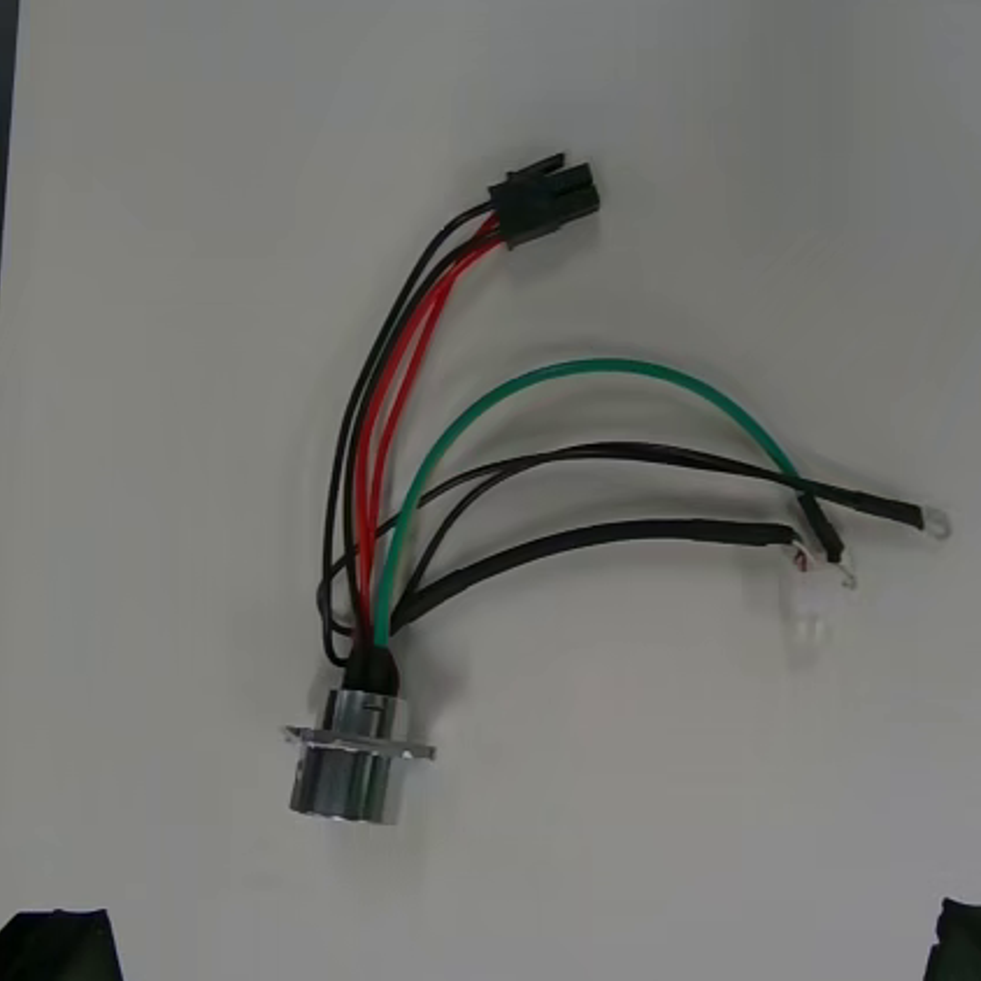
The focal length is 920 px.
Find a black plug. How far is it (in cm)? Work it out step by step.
Pixel: (545, 208)
Endpoints: (496, 216), (594, 179)
Size in pixels = sqrt((594 - 496)^2 + (216 - 179)^2) = 105 px
True size ≈ 2.5 cm
Depth = focal length * true size / size in pixels = 920 * 2.5 / 105 = 21.9 cm
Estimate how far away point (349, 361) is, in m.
0.228
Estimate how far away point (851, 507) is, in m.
0.223
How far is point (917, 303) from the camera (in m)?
0.220
